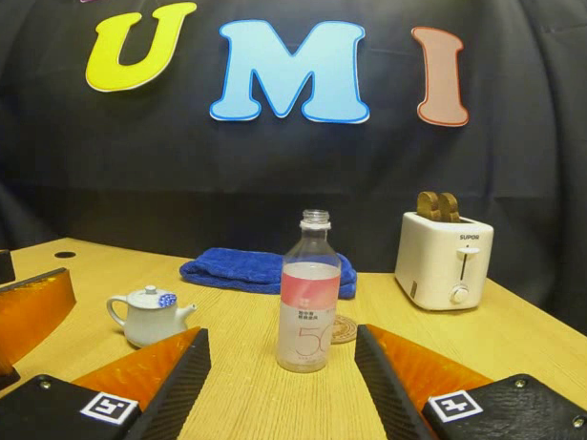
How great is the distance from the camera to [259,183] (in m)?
0.600

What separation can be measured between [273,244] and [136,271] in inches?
11.10

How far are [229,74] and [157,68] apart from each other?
0.177 metres

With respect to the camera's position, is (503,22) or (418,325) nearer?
(418,325)

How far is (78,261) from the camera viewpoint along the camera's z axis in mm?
506

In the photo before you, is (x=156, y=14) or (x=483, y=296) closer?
(x=483, y=296)

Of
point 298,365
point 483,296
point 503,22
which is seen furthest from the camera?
point 503,22

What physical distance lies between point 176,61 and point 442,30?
0.669m

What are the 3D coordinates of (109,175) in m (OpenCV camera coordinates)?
(-0.427, -0.113, 0.608)

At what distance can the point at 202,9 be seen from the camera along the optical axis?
0.559 m

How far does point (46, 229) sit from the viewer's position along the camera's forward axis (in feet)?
2.029

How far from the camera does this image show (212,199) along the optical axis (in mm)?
607

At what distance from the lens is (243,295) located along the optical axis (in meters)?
0.471

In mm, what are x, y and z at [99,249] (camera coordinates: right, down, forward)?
(-456, 87, 613)

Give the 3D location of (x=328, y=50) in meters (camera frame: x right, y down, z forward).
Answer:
(0.082, -0.422, 0.571)

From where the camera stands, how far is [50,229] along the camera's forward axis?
24.60 inches

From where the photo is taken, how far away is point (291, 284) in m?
0.259

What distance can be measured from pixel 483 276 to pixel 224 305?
1.283 ft

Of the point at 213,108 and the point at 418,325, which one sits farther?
the point at 213,108

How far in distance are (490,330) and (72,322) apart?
55.6 centimetres

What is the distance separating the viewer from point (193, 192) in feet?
1.986

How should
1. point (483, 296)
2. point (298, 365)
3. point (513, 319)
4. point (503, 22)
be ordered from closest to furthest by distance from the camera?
point (298, 365)
point (513, 319)
point (483, 296)
point (503, 22)

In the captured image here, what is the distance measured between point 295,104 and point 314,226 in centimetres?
42.2
